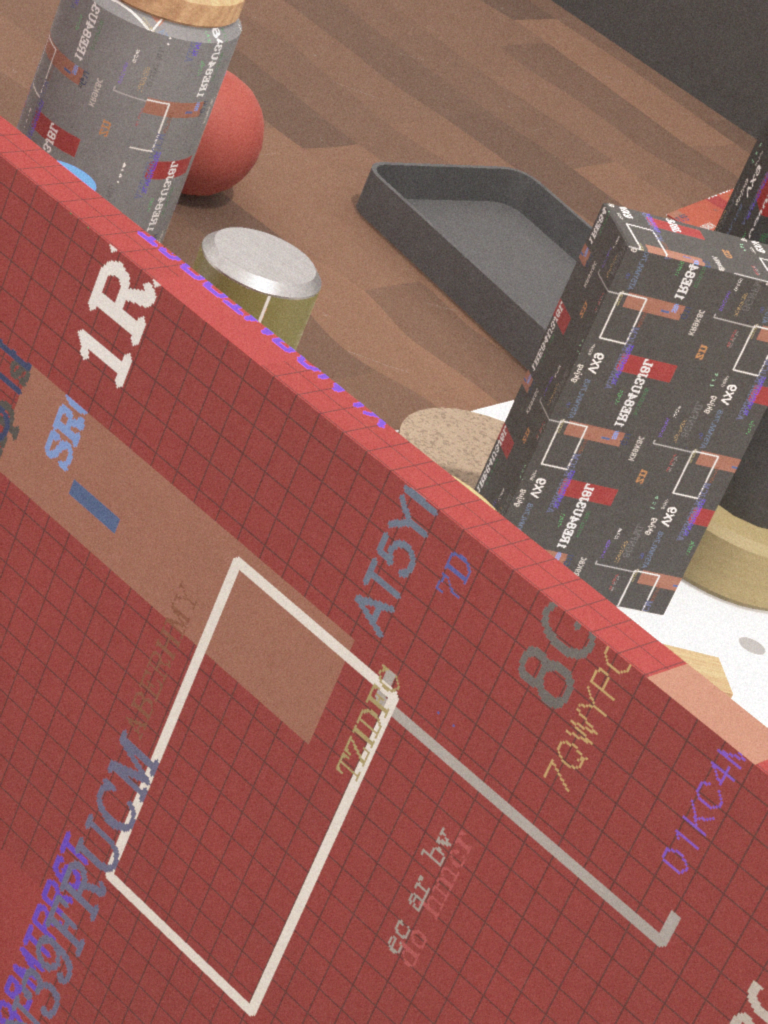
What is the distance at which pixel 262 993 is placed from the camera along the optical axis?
3.067ft

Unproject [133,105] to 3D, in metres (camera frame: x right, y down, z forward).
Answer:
(-0.121, -0.196, 1.445)

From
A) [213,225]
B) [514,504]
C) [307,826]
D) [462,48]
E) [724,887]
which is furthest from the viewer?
[462,48]

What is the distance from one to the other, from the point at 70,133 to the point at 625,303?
31.4 cm

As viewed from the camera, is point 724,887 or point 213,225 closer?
point 724,887

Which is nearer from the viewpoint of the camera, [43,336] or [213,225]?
[43,336]

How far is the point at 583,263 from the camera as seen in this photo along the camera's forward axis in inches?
52.19

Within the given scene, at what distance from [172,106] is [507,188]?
345 mm

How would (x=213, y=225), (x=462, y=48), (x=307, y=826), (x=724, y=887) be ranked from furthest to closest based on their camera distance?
(x=462, y=48) > (x=213, y=225) > (x=307, y=826) > (x=724, y=887)

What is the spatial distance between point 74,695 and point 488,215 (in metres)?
0.812

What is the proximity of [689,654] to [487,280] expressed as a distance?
34.3 centimetres

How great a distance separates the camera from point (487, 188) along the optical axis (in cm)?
174.2

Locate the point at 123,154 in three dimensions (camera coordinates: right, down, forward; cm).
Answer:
(-12.7, -17.4, 145.8)

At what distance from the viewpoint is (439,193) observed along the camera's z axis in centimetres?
172.0

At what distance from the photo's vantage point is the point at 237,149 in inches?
62.17

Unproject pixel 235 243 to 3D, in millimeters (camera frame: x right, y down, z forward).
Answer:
(-62, -112, 1251)

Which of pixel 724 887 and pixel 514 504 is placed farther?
pixel 514 504

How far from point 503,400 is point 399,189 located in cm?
20.8

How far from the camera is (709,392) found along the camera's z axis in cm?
133.7

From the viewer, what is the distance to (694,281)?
1303 millimetres

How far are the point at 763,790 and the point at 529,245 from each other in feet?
3.085

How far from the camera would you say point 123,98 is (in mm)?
1443

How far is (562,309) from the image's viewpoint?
1.337 meters
